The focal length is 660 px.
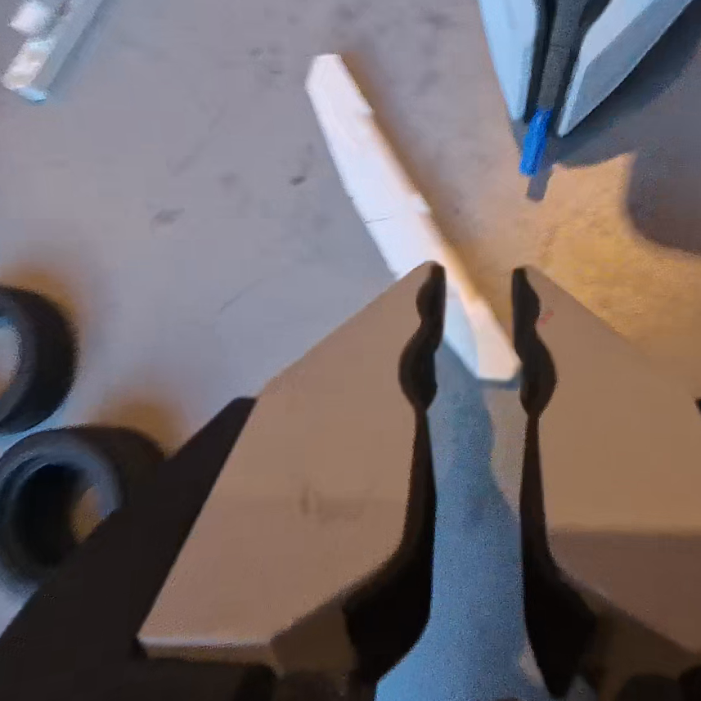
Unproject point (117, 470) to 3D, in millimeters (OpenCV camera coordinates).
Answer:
(-53, 29, 175)

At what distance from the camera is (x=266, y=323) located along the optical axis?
18.6 centimetres

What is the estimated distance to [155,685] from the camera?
66 mm

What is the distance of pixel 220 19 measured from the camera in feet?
0.660

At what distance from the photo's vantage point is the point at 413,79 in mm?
176

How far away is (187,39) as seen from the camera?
0.204 meters

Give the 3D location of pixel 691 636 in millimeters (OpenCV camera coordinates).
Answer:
(34, 28, 60)

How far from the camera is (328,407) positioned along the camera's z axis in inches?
3.77

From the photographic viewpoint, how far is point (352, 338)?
0.110 metres

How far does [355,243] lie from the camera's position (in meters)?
0.178

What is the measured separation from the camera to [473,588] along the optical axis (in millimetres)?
158

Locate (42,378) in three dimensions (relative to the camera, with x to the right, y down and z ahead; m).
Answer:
(-0.079, 0.007, 0.198)
